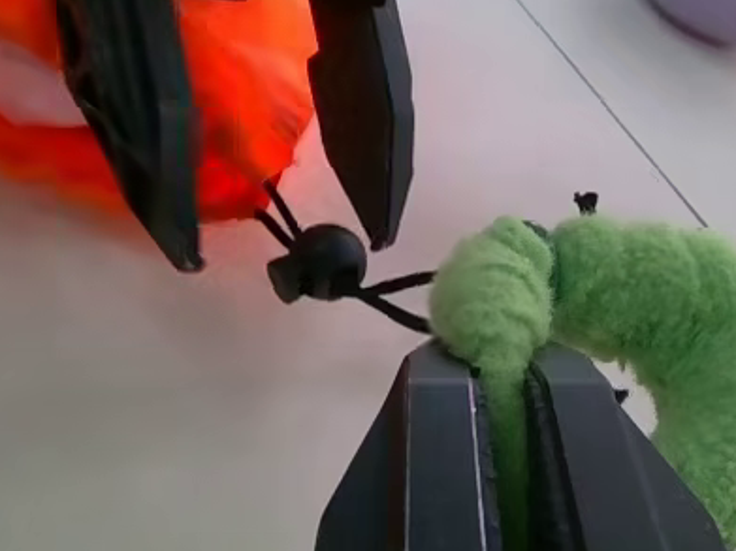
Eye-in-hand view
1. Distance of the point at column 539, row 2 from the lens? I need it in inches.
15 inches
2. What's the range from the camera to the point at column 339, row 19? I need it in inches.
7 inches
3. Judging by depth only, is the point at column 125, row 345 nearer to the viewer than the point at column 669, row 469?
no
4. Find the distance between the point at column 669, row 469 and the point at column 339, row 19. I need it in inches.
5 inches
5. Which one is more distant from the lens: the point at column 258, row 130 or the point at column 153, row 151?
the point at column 258, row 130
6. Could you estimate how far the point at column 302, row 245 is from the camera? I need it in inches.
6 inches
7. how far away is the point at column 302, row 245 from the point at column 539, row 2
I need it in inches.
11 inches
